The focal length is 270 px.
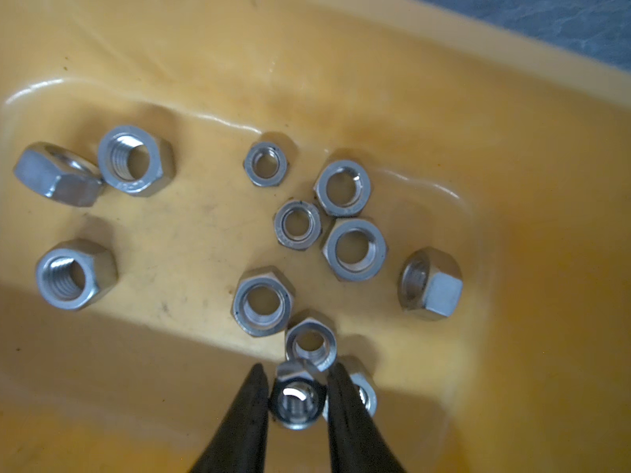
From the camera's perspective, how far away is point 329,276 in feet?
0.379

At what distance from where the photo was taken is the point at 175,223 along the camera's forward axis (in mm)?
108

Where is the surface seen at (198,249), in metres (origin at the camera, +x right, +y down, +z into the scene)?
(-0.050, 0.005, 0.110)

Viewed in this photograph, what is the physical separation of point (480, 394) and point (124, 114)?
0.191 metres

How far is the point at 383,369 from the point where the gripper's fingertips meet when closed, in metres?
0.047

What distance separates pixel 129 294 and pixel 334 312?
90 mm

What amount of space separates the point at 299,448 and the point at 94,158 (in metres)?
0.150

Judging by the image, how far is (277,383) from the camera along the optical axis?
0.088 m

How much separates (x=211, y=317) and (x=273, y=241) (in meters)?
0.042

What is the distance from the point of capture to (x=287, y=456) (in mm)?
124

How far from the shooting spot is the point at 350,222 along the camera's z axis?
107 millimetres

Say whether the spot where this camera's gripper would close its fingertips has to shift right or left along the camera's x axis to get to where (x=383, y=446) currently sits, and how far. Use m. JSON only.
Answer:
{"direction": "right", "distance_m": 0.023}

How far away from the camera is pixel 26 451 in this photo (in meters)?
0.096

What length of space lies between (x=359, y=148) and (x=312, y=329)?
0.239 feet

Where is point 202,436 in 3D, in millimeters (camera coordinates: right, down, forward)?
(-52, 86, 120)

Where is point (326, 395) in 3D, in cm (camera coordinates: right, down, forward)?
(0.3, 4.9, 8.9)

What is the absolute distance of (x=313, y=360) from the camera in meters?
0.112

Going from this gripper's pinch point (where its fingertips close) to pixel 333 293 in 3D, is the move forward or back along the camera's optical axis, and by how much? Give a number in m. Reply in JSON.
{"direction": "forward", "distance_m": 0.021}

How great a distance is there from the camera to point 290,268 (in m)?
0.114

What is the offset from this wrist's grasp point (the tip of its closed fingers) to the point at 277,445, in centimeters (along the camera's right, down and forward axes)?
(-1.1, 4.1, 2.7)

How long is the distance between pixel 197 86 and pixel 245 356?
0.349 ft

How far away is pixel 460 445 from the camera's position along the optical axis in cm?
12.8
